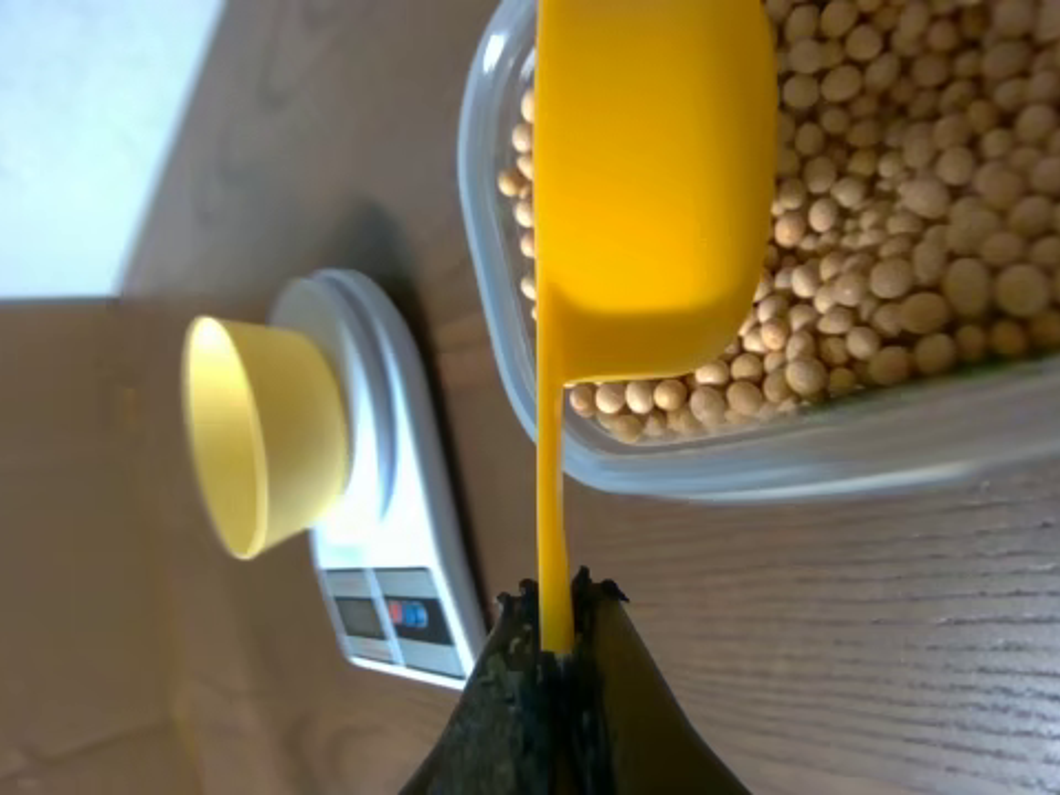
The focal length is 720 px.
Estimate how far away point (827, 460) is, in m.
0.12
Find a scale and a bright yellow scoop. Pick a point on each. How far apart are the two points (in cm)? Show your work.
Scale: pixel (387, 548), depth ≈ 36.0 cm
Bright yellow scoop: pixel (659, 89), depth ≈ 9.3 cm
Difference across the image ≈ 14.9 cm
Depth difference = 36.0 - 9.3 = 26.7 cm
Total distance = √(difference across the image² + depth difference²) = √(14.9² + 26.7²) = 30.6 cm
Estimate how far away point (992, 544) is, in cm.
16.5
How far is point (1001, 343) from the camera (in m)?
0.11
